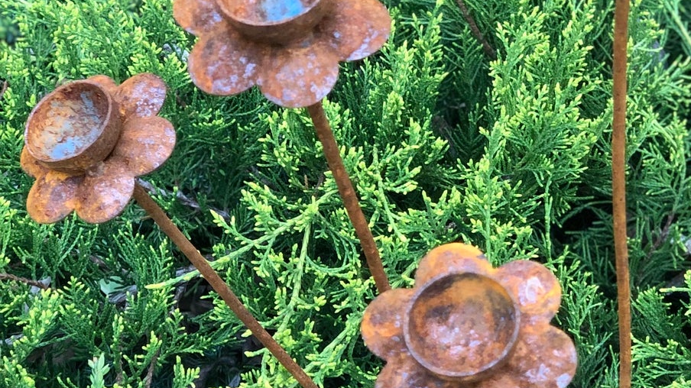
the cup-shaped flower center near (x=462, y=325) distance from viewpoint = 76.3 centimetres
depth of the rusty metal flower near (x=281, y=17) = 77.0 centimetres
distance camera to the metal garden decoration near (x=516, y=302) = 76.3 centimetres
greater camera distance (pixel (x=557, y=120), pixel (x=525, y=362)) = Pixel (x=557, y=120)
